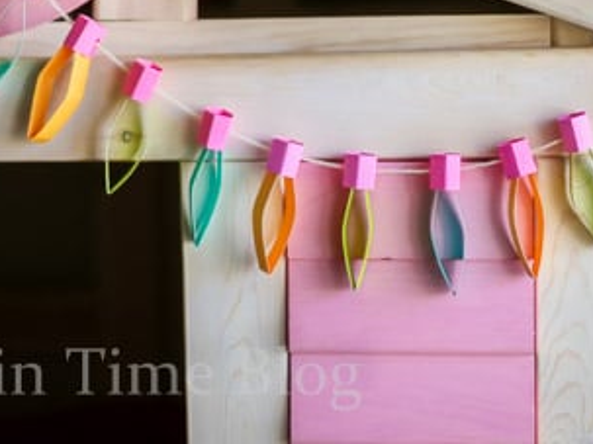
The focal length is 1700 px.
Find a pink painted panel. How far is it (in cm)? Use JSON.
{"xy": [411, 310], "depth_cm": 143.6}
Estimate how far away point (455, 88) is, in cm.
142.7
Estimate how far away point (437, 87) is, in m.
1.428
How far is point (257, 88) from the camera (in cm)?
144.0
